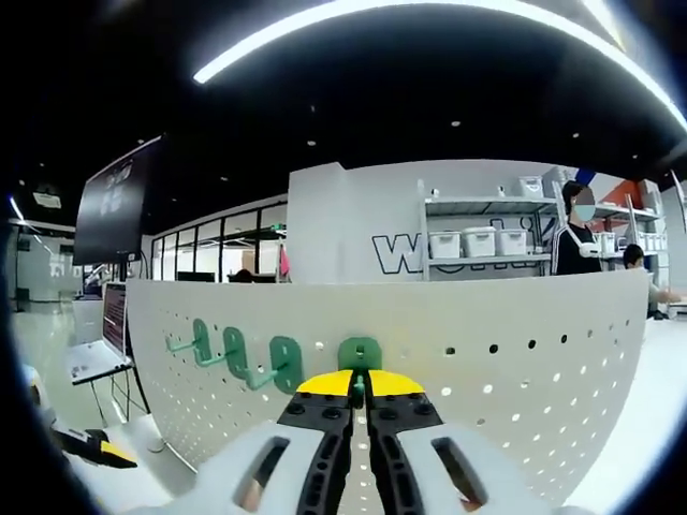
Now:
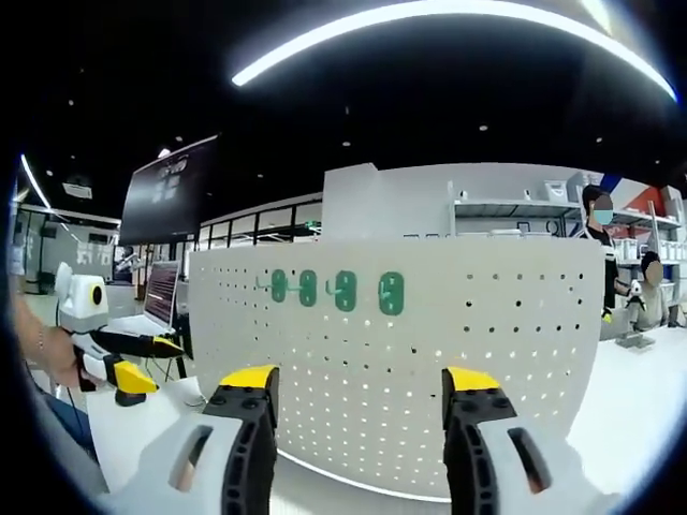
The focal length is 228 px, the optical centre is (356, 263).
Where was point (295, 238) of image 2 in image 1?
[261, 243]
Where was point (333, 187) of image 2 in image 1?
[298, 189]
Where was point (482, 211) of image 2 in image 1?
[454, 210]
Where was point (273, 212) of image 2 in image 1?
[238, 217]
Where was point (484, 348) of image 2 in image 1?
[500, 438]
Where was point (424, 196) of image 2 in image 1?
[393, 196]
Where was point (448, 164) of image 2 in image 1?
[417, 162]
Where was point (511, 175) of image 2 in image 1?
[484, 172]
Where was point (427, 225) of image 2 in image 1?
[396, 225]
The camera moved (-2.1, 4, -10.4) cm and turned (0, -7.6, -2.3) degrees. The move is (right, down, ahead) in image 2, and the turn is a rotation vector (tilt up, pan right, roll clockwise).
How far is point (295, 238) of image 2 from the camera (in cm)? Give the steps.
Match in image 1: (261, 243)
Lens distortion: too large to triangulate
Estimated depth ~ 393.2 cm
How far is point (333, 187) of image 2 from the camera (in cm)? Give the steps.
Match in image 1: (298, 189)
Lens distortion: small
Without the rotation = (298, 189) rotated by (0, 7.6, 2.3) degrees = (332, 189)
Disparity in y = 189 - 187 = 2 px, too small to triangulate
Estimated depth ~ 304.4 cm
